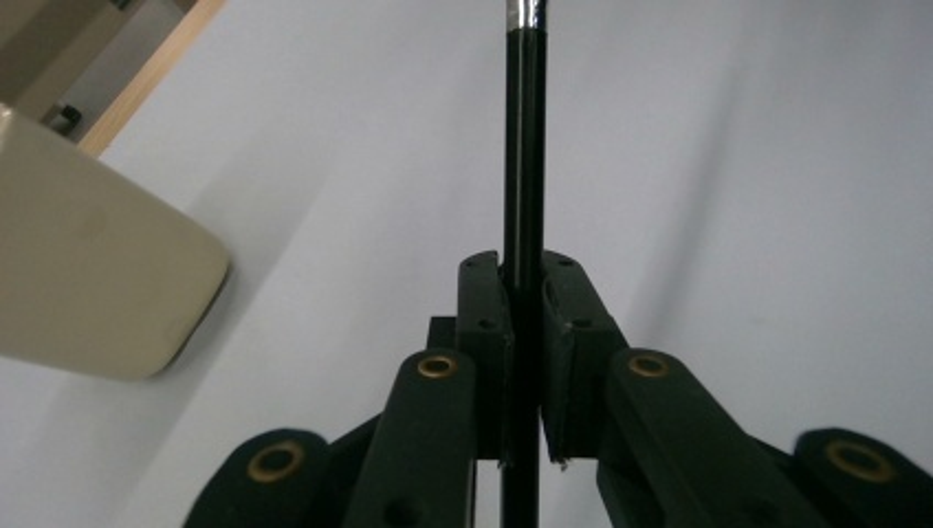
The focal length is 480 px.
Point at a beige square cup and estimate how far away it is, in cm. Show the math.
Position in the image: (115, 267)
Edge pixels: (10, 356), (122, 177)
Span in the image = sqrt((122 - 10)^2 + (356 - 177)^2) = 211 px
Real span ≈ 8.0 cm
Distance = focal length * real span / span in the image = 480 * 8.0 / 211 = 18.2 cm
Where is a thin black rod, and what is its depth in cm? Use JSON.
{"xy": [527, 67], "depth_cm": 8.4}
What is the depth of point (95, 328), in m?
0.196
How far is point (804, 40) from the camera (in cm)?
19.3
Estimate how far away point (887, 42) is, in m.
0.181
